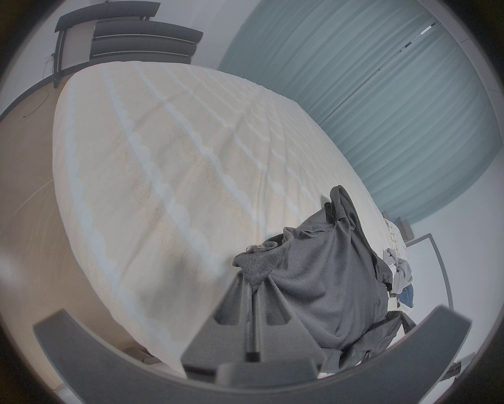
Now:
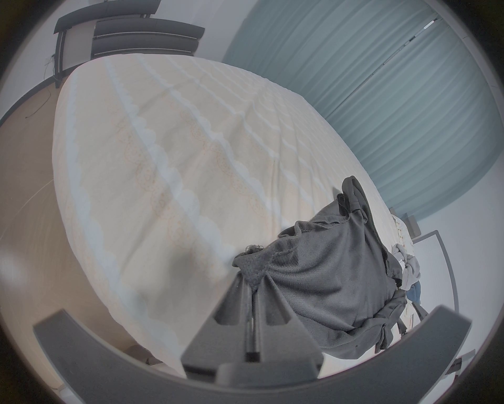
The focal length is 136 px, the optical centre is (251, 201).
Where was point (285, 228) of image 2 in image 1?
[270, 237]
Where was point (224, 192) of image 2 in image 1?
[213, 206]
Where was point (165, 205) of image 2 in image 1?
[159, 218]
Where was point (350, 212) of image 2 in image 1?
[337, 220]
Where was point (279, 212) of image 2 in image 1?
[264, 222]
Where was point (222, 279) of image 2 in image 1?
[209, 284]
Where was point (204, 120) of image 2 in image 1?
[196, 134]
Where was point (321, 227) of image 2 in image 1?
[307, 235]
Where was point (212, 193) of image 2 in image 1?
[201, 206]
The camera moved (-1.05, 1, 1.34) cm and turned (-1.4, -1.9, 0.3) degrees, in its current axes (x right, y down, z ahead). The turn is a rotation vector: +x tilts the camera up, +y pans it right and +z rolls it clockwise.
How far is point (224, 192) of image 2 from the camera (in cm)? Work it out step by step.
Same point in image 1: (213, 206)
Lens distortion: small
Corrected for the turn = (213, 206) rotated by (1.4, 1.9, -0.3) degrees = (218, 203)
Shift in y = 203 - 192 = 11 px
Pixels from centre = 203 - 201 = 2 px
Depth = (focal length * move down - pixels from centre * move ahead) / shift = (136 * 1 - 2 * 1.34) / 11 = (136 - 2.68) / 11 = 133.32 / 11 = 12.1 cm
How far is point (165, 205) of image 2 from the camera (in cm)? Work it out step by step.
Same point in image 1: (159, 218)
Lens distortion: too large to triangulate
Depth ≈ 9.4 cm
